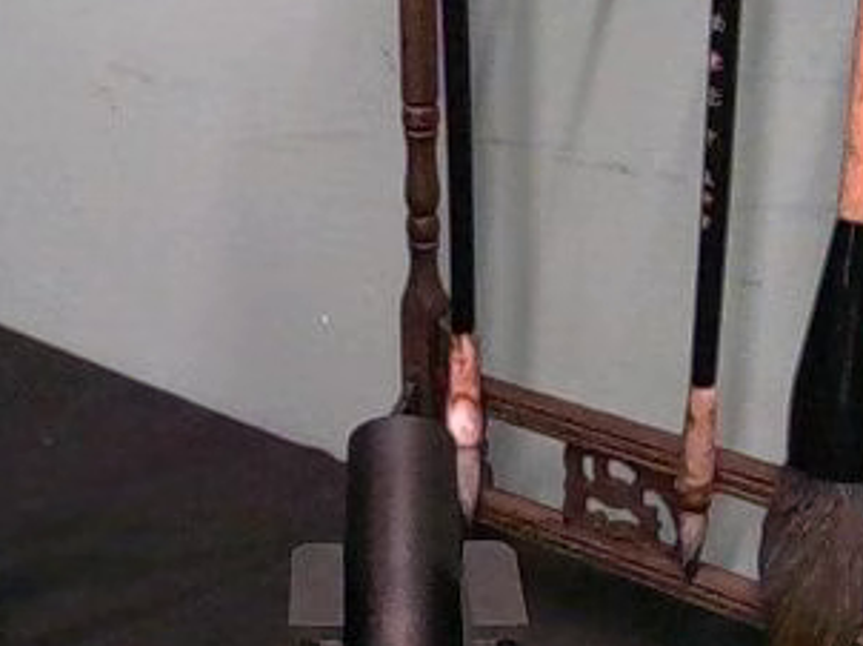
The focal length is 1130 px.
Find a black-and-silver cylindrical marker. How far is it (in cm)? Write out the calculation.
Pixel: (404, 533)
Endpoints: (347, 611), (461, 611)
Size in pixels = 461 − 347 = 114 px
True size ≈ 1.5 cm
Depth = focal length × true size ÷ size in pixels = 1130 × 1.5 ÷ 114 = 14.9 cm
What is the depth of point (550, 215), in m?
0.436
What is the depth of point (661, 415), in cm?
43.0
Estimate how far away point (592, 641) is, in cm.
42.7
